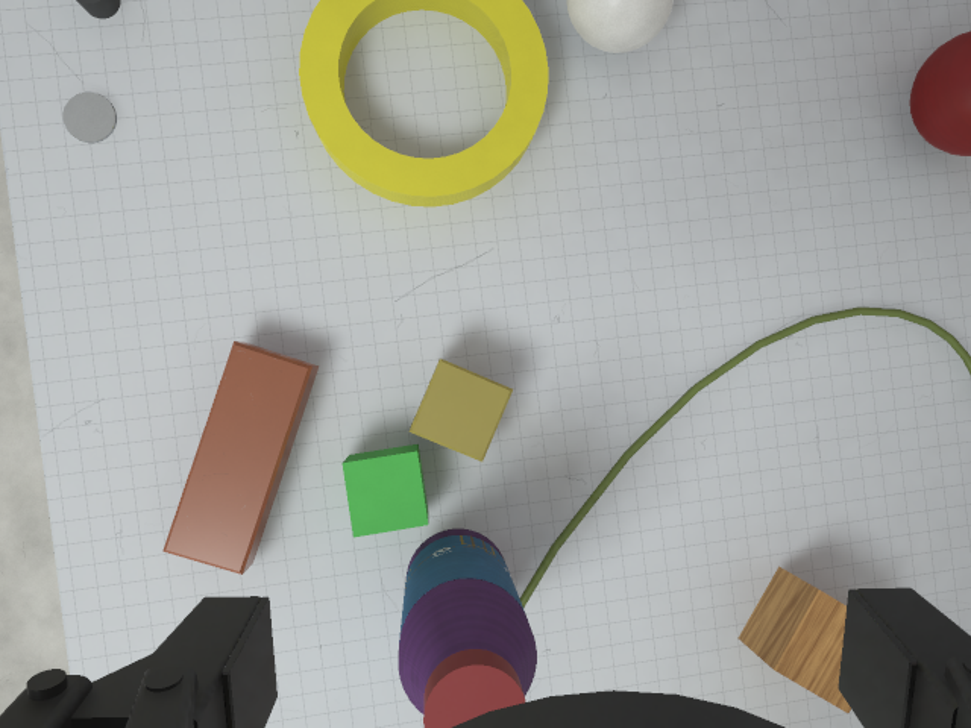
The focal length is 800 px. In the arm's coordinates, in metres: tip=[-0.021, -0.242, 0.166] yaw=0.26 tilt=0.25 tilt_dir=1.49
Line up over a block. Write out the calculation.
Block: at (386, 490)
Where the gripper would land: (474, 462)
Offset right in the image ≈ -0.039 m
Offset up in the image ≈ -0.007 m
Image right, in the arm's axes = (cos(yaw), sin(yaw)) = (cos(0.26), sin(0.26)) = (0.966, 0.257)
Image up, in the arm's axes = (-sin(yaw), cos(yaw)) = (-0.257, 0.966)
Move = offset right × image right + offset up × image up = -0.039 × (0.966, 0.257) + (-0.007) × (-0.257, 0.966) = (-0.036, -0.017) m
Target = tip + move = (-0.021, -0.242) + (-0.036, -0.017) = (-0.057, -0.259) m
Length of the move = √((-0.036)² + (-0.017)²) = 0.040 m
Lined up before moving (within 0.02 m)? 0.040 ≥ 0.02, so no
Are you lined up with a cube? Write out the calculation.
Cube: at (460, 410)
Where the gripper would land: (474, 462)
Offset right in the image ≈ -0.007 m
Offset up in the image ≈ 0.027 m
Image right, in the arm's axes = (cos(yaw), sin(yaw)) = (cos(0.26), sin(0.26)) = (0.966, 0.257)
Image up, in the arm's axes = (-sin(yaw), cos(yaw)) = (-0.257, 0.966)
Move = offset right × image right + offset up × image up = -0.007 × (0.966, 0.257) + 0.027 × (-0.257, 0.966) = (-0.014, 0.024) m
Target = tip + move = (-0.021, -0.242) + (-0.014, 0.024) = (-0.035, -0.218) m
Length of the move = √((-0.014)² + 0.024²) = 0.028 m
Lined up (within 0.02 m)? 0.028 ≥ 0.02, so no
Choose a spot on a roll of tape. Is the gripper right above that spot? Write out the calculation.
Roll of tape: at (404, 173)
Where the gripper would land: (474, 462)
Offset right in the image ≈ -0.031 m
Offset up in the image ≈ 0.130 m
Image right, in the arm's axes = (cos(yaw), sin(yaw)) = (cos(0.26), sin(0.26)) = (0.966, 0.257)
Image up, in the arm's axes = (-sin(yaw), cos(yaw)) = (-0.257, 0.966)
Move = offset right × image right + offset up × image up = -0.031 × (0.966, 0.257) + 0.130 × (-0.257, 0.966) = (-0.063, 0.118) m
Target = tip + move = (-0.021, -0.242) + (-0.063, 0.118) = (-0.084, -0.124) m
Length of the move = √((-0.063)² + 0.118²) = 0.134 m
Lined up (within 0.02 m)? 0.134 ≥ 0.02, so no
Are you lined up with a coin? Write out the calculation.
Coin: at (90, 117)
Where the gripper would land: (474, 462)
Offset right in the image ≈ -0.171 m
Offset up in the image ≈ 0.158 m
Image right, in the arm's axes = (cos(yaw), sin(yaw)) = (cos(0.26), sin(0.26)) = (0.966, 0.257)
Image up, in the arm's axes = (-sin(yaw), cos(yaw)) = (-0.257, 0.966)
Move = offset right × image right + offset up × image up = -0.171 × (0.966, 0.257) + 0.158 × (-0.257, 0.966) = (-0.206, 0.109) m
Target = tip + move = (-0.021, -0.242) + (-0.206, 0.109) = (-0.227, -0.133) m
Length of the move = √((-0.206)² + 0.109²) = 0.233 m
Lined up (within 0.02 m)? 0.233 ≥ 0.02, so no
